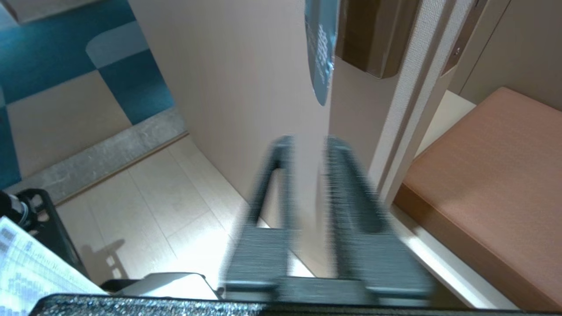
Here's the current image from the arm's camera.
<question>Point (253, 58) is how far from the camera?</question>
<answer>45.0cm</answer>
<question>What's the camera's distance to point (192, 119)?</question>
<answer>109.3cm</answer>
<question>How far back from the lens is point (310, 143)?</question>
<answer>45.8cm</answer>
